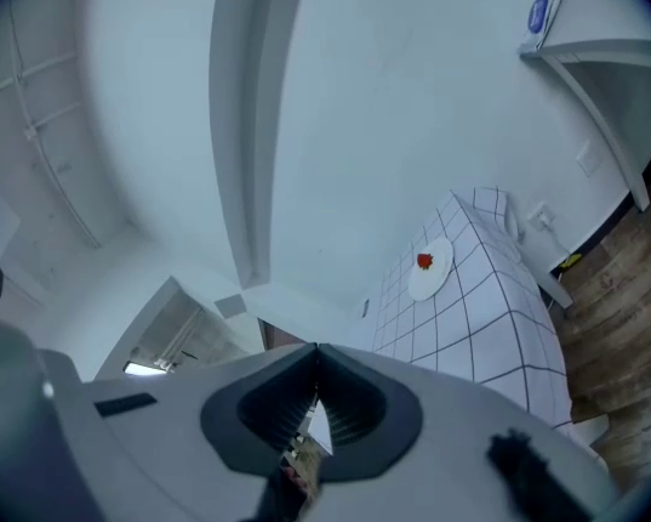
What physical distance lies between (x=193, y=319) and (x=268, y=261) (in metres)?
2.575

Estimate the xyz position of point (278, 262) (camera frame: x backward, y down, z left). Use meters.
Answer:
(-1.107, 0.013, 0.291)

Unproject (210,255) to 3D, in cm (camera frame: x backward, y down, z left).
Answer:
(-105.6, -3.0, 73.8)

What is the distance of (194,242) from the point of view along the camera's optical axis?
1.013 m

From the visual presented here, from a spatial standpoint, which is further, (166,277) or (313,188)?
(166,277)

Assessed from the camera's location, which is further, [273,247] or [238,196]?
[273,247]

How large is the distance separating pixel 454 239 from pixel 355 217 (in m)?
0.398

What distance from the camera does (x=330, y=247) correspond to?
2.791ft

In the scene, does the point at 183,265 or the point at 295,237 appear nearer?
the point at 295,237

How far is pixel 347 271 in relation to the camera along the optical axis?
0.937 m

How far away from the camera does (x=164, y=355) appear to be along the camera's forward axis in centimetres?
242.4

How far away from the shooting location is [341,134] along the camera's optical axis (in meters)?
0.481

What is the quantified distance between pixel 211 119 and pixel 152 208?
3.366 feet

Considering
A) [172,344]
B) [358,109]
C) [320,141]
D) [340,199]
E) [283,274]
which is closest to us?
[358,109]

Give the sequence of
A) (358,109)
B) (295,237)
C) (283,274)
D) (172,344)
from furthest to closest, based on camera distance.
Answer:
(172,344) > (283,274) > (295,237) > (358,109)

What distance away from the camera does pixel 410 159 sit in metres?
0.469

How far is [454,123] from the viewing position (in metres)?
0.352

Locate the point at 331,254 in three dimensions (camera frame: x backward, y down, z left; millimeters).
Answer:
(-886, -32, -30)

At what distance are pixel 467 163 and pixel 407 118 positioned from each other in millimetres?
211

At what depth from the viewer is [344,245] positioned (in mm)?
815

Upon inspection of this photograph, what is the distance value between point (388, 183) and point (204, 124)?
2.035 feet

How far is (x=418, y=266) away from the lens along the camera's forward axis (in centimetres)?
44.4

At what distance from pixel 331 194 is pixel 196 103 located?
54.6 centimetres
